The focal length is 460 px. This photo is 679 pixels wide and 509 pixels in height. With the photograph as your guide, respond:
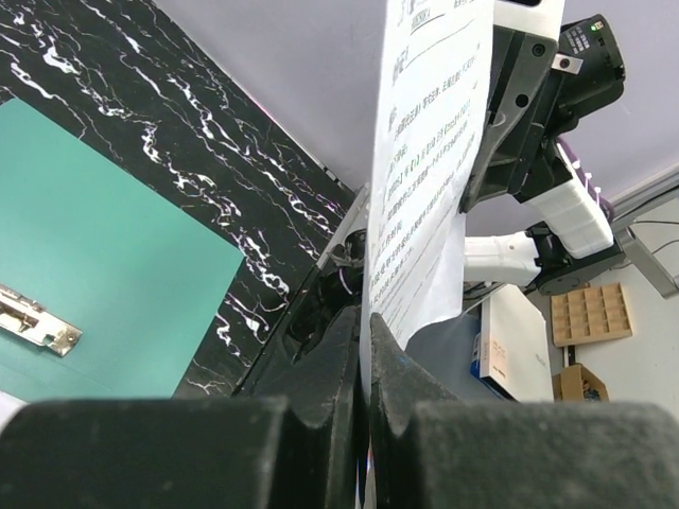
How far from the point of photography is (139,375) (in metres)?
0.465

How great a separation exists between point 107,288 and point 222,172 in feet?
0.823

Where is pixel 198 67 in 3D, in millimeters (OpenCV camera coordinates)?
(-223, -298, 746)

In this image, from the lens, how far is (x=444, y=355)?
2.625 ft

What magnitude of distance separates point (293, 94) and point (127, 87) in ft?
0.935

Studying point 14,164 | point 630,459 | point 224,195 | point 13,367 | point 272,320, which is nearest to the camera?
point 630,459

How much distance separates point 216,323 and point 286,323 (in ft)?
0.328

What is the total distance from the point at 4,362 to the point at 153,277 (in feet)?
0.521

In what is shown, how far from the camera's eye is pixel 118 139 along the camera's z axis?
0.585 m

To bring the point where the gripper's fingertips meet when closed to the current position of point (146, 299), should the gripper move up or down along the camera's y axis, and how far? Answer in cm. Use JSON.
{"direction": "down", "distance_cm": 3.0}

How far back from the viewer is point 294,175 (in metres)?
0.774

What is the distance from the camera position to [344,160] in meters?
0.870

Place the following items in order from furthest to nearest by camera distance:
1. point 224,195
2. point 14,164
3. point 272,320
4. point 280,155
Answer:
point 280,155, point 224,195, point 272,320, point 14,164

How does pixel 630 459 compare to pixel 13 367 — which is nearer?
pixel 630 459

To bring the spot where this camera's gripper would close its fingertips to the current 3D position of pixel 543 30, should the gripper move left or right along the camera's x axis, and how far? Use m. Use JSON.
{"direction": "right", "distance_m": 0.117}

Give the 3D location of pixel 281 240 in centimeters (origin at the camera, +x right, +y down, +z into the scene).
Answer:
(-8.4, -2.1, 68.4)

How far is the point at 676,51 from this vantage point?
0.592 m

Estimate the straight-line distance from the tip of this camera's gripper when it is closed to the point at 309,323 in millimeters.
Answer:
491

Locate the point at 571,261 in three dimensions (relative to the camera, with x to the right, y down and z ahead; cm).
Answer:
(30.5, 0.9, 58.3)

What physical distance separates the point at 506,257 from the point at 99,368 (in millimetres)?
483

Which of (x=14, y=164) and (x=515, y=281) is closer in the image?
(x=14, y=164)

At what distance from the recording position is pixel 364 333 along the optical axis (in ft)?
0.376

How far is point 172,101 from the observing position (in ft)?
2.212

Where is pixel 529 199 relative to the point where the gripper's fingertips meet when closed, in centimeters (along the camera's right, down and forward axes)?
(18.9, -7.5, 31.2)

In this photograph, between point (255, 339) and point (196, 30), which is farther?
point (196, 30)

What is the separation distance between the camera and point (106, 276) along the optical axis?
493mm

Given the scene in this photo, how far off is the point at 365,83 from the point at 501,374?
0.571 metres
